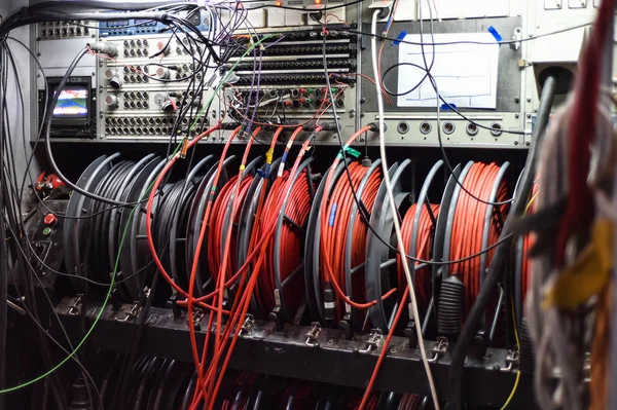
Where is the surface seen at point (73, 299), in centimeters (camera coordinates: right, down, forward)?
(-118, 48, 295)

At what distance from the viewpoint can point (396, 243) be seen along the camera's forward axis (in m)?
2.55

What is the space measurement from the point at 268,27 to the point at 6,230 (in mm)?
1689

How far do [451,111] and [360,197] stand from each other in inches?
25.1

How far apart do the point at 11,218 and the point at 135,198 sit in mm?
611

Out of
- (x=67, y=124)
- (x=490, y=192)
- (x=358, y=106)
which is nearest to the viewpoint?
(x=490, y=192)

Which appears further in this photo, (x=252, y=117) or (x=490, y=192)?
(x=252, y=117)

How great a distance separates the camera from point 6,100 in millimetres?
3178

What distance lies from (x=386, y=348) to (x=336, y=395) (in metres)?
0.58

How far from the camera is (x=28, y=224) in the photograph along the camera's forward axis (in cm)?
315

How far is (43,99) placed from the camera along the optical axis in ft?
11.0

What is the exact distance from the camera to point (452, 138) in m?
2.70

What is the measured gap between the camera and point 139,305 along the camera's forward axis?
2818 millimetres

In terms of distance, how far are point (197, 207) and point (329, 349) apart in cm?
91

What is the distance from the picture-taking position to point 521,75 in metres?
2.59

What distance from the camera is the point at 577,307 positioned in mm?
853

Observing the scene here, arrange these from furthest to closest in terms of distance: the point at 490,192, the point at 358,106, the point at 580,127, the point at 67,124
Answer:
1. the point at 67,124
2. the point at 358,106
3. the point at 490,192
4. the point at 580,127

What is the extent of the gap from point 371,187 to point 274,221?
0.50m

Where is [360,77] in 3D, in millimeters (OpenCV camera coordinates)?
(250, -614, 2826)

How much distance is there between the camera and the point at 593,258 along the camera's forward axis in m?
0.77

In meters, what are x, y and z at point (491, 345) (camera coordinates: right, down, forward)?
(0.74, 0.57, 2.37)

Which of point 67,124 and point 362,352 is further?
point 67,124
